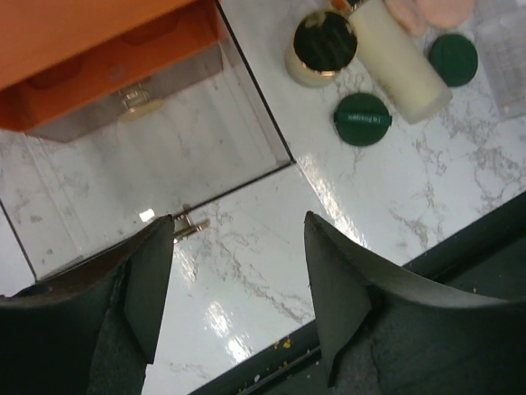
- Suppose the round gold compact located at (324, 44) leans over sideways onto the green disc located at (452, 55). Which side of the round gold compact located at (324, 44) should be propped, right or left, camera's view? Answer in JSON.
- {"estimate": "right"}
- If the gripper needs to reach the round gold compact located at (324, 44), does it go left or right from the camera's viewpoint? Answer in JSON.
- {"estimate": "right"}
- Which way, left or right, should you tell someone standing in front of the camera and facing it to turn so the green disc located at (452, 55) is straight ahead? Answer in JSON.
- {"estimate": "left"}
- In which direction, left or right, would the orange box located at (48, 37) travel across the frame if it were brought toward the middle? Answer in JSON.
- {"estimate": "right"}
